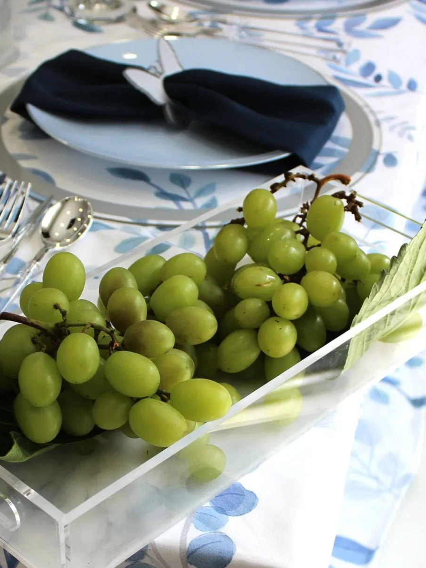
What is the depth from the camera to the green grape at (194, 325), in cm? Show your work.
Edge pixels: (165, 323), (217, 323)
Real span parallel to the image plane ≈ 3.2 cm
Apparent span = 217 - 165 = 52 px
Focal length ≈ 740 px
Distance = focal length * real span / apparent span = 740 * 3.2 / 52 = 45.5 cm
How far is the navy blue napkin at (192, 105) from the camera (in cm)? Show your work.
Edge pixels: (22, 86), (333, 130)
Real span parallel to the image plane ≈ 33.5 cm
Apparent span = sqrt((333 - 22)^2 + (130 - 86)^2) = 314 px
Distance = focal length * real span / apparent span = 740 * 33.5 / 314 = 78.9 cm
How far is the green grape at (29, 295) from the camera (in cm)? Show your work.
Edge pixels: (41, 281), (24, 313)
Real span parallel to the image plane ≈ 2.3 cm
Apparent span = sqrt((41 - 24)^2 + (313 - 281)^2) = 36 px
Distance = focal length * real span / apparent span = 740 * 2.3 / 36 = 47.3 cm
